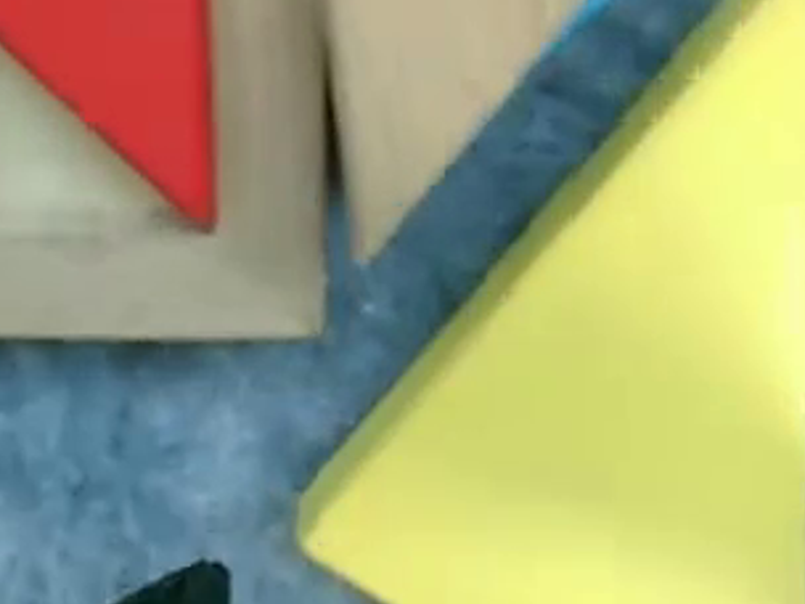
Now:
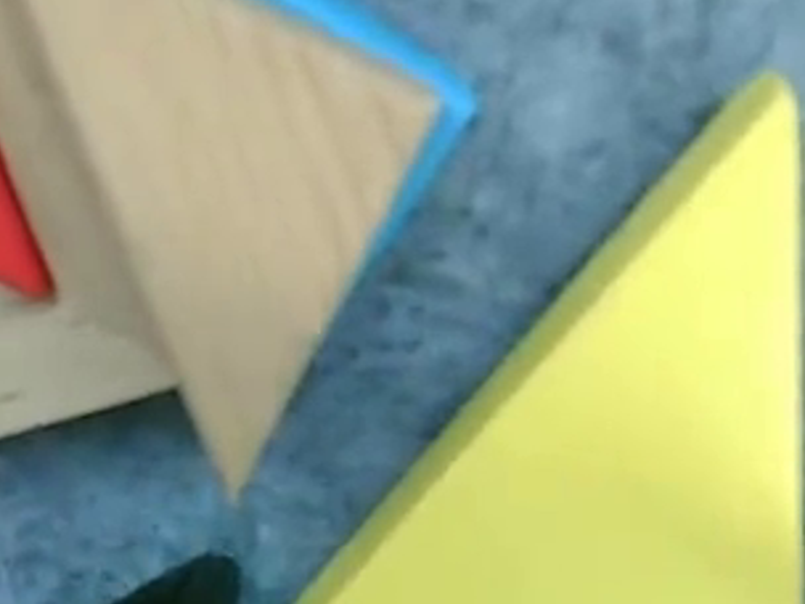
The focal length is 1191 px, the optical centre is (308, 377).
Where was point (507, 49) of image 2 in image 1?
out of view
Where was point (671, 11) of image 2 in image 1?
out of view
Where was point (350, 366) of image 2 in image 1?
[478, 174]
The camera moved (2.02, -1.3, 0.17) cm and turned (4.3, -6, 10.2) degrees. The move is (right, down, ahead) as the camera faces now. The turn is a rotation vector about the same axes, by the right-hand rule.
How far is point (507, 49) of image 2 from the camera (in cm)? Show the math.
Match in image 1: out of view, so can't triangulate
Depth ≈ 9.5 cm
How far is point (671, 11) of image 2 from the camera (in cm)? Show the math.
Match in image 1: out of view, so can't triangulate
Depth ≈ 9.4 cm
